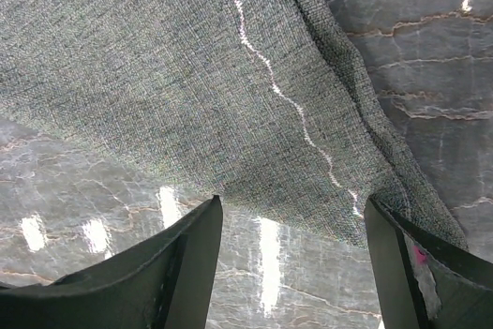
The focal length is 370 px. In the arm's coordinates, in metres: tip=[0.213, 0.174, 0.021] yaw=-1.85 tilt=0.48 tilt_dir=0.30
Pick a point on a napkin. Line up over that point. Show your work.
Napkin: pixel (141, 62)
Going straight down, the gripper lands at: (297, 199)
Error right in the picture ≈ -0.064 m
Error up in the picture ≈ 0.053 m
Picture right, in the arm's axes = (cos(yaw), sin(yaw)) = (cos(-1.85), sin(-1.85)) = (-0.276, -0.961)
Picture up, in the arm's axes = (-sin(yaw), cos(yaw)) = (0.961, -0.276)
Move = error right * picture right + error up * picture up = -0.064 * (-0.276, -0.961) + 0.053 * (0.961, -0.276) = (0.069, 0.047) m
Goal = tip + move = (0.213, 0.174) + (0.069, 0.047) = (0.282, 0.221) m
Distance to move = sqrt(0.069^2 + 0.047^2) = 0.083 m
Already lined up (within 0.02 m)? 0.083 >= 0.02, so no
